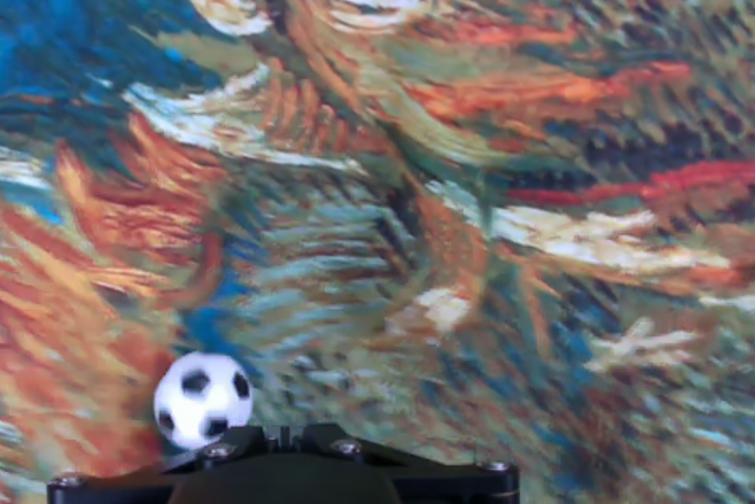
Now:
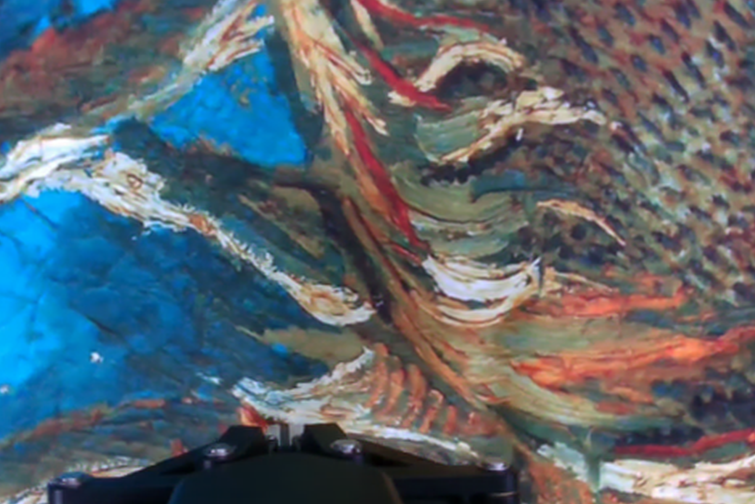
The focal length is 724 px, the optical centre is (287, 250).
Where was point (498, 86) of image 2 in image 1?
out of view
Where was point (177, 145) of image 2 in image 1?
out of view
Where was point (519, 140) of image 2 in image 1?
out of view
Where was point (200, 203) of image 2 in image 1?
out of view
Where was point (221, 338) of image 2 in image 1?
[113, 37]
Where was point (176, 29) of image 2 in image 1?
out of view
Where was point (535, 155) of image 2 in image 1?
out of view
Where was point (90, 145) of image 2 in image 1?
out of view
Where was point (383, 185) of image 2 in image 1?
out of view
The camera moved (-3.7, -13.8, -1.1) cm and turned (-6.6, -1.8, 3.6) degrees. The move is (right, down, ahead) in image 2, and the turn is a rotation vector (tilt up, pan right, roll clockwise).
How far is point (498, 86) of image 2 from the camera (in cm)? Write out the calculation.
Match in image 1: out of view, so can't triangulate
Depth by eye: about 25.0 cm
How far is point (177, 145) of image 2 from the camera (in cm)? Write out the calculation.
Match in image 1: out of view, so can't triangulate
Depth by eye: about 25.1 cm
